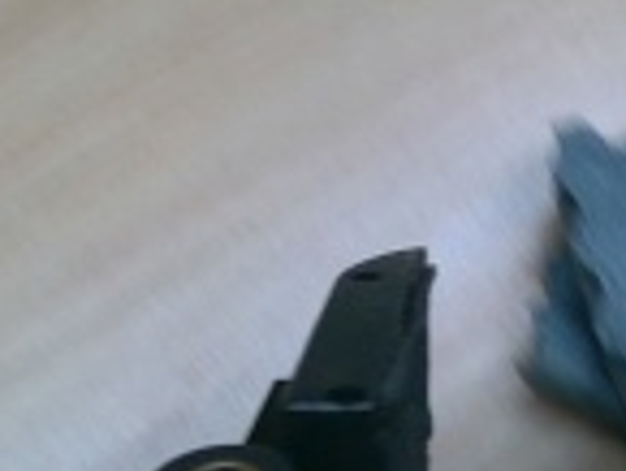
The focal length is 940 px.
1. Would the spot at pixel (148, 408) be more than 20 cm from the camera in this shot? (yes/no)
No.
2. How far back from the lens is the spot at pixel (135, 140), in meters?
Somewhere near 0.171 m.
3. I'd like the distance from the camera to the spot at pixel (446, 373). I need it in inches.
Roughly 5.7 in.
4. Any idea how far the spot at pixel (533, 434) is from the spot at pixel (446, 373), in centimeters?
Close to 1.6 cm.
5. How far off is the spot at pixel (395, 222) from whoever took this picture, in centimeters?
I'd say 15.8 cm.
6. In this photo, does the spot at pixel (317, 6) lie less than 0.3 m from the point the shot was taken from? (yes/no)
Yes.
